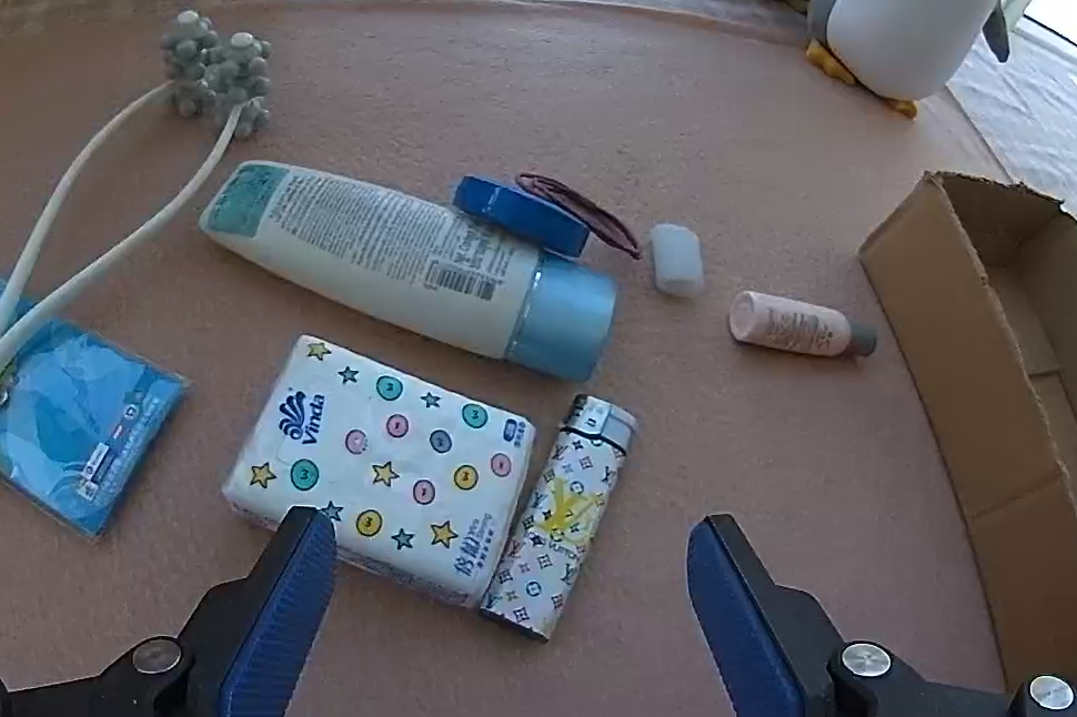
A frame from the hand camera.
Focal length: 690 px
<question>For someone looking through this camera's viewfinder, is the small pink bottle near (798, 326) on their right or left?</question>
<answer>Right.</answer>
<question>If the blue packet near (43, 404) drifted to the right in the image and the small pink bottle near (798, 326) didn't move, would the two get closer horizontally?</question>
<answer>Yes.</answer>
<question>Measuring x from the photo's centre, increasing to the right, is the blue packet near (43, 404)'s horizontal error negative or positive?</question>
<answer>Negative.</answer>
<question>Pulling a string tight with the star-patterned tissue pack as the anchor and the small white cap near (676, 260) as the far end, which way does it stretch in the image, right or left?</question>
<answer>Right.</answer>
<question>If the small pink bottle near (798, 326) and the blue packet near (43, 404) were lined up directly in front of the lens without changing how far each is from it, which would stay fully visible, the blue packet near (43, 404) or the small pink bottle near (798, 326)?</question>
<answer>The blue packet.</answer>
